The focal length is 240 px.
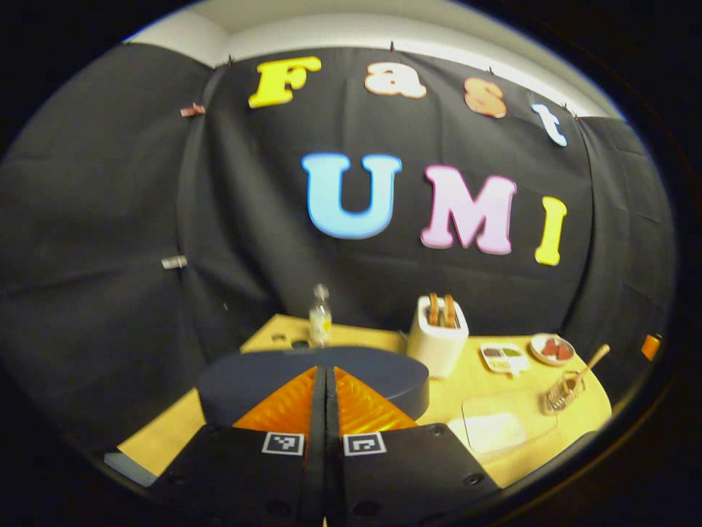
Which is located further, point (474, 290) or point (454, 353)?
point (474, 290)

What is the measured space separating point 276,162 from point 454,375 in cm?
92.8

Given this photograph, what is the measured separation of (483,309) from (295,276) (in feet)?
2.217

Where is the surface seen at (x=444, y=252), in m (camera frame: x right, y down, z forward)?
(0.297, -0.041, 0.695)

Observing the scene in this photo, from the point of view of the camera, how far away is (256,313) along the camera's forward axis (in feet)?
2.706

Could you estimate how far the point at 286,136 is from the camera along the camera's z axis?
69.9cm

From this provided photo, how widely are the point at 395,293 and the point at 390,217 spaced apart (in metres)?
0.273

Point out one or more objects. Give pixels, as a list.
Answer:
- dark rice cooker lid (253, 377)
- white rice box (494, 428)

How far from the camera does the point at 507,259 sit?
2.198 feet

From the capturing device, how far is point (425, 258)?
2.329 ft

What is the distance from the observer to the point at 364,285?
0.755 m

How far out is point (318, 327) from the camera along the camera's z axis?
0.648 m

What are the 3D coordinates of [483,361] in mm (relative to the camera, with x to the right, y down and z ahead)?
(395, 316, 546)

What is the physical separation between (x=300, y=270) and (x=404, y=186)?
0.463 metres

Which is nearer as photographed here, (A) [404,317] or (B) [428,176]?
(B) [428,176]

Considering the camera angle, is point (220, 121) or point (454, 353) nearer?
point (454, 353)

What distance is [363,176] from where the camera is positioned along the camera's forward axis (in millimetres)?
699

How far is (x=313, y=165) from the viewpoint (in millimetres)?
714
